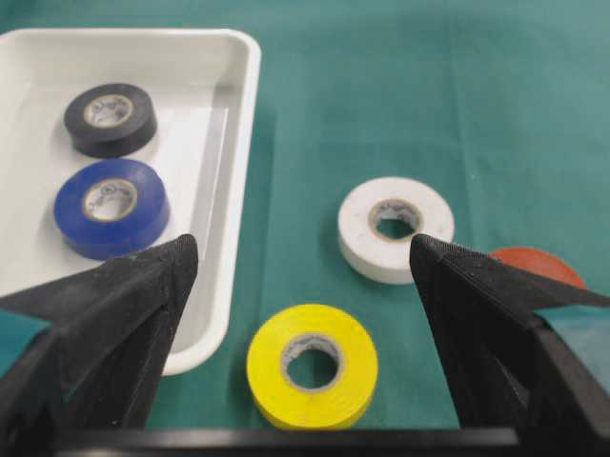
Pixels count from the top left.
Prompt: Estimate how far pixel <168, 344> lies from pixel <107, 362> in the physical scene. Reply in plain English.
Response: Pixel <168, 344> lies at a distance from pixel <107, 362> of about 0.7 inches.

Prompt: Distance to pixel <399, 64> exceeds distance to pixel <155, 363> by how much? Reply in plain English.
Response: Along the viewing axis, pixel <399, 64> lies beyond pixel <155, 363> by 15.4 inches.

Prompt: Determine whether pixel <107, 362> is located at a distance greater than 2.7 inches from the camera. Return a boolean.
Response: True

